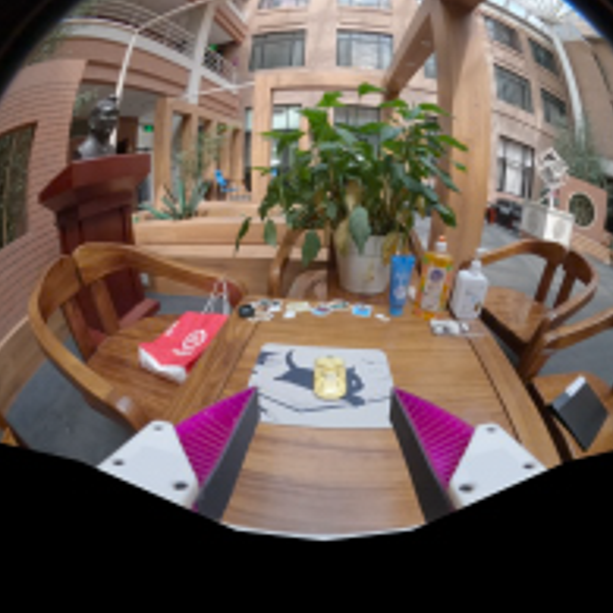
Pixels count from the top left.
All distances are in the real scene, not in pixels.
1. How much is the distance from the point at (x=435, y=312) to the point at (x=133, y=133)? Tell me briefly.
Approximately 8.08 m.
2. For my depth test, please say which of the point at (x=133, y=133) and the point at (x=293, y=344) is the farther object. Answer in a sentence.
The more distant is the point at (x=133, y=133).
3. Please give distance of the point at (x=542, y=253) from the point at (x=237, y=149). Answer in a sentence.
That's roughly 7.27 m.
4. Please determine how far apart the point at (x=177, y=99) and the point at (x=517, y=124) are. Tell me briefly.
Approximately 8.56 m.
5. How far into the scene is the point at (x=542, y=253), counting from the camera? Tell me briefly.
1.11 m from the camera.
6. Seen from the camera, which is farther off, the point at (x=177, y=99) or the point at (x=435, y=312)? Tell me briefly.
Probably the point at (x=177, y=99).
